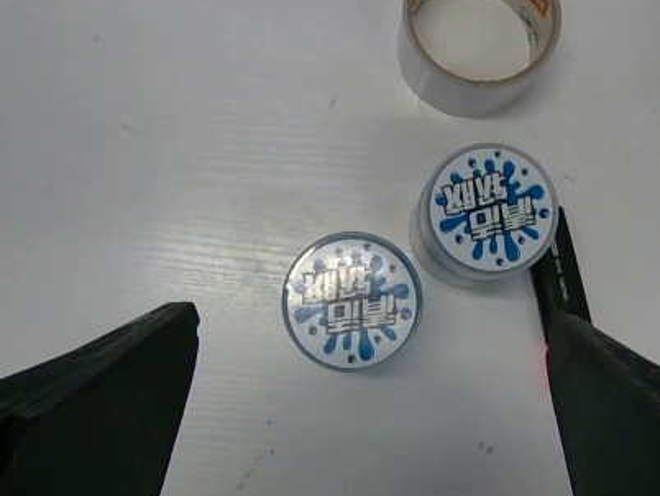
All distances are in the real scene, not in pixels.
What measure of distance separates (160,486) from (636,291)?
0.31 metres

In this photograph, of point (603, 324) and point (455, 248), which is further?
point (603, 324)

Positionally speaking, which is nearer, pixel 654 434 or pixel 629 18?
pixel 654 434

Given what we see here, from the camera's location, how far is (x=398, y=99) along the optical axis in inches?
14.69

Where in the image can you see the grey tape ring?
(481, 4)

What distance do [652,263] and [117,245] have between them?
0.994 feet

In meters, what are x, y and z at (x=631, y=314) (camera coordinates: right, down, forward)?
(0.172, 0.038, 0.353)

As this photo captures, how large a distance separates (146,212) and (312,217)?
92 millimetres

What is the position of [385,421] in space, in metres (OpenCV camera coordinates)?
(0.030, 0.094, 0.350)

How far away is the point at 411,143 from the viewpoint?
369 millimetres

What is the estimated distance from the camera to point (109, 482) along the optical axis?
11.0 cm

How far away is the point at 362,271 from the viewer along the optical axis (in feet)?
0.96

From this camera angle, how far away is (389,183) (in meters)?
0.37

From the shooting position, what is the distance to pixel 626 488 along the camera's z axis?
0.09 meters

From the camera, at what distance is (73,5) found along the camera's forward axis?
38.6 cm

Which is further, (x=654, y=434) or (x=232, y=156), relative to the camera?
(x=232, y=156)

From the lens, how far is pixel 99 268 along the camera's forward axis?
36.6 cm

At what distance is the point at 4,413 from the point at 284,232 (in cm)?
28.0
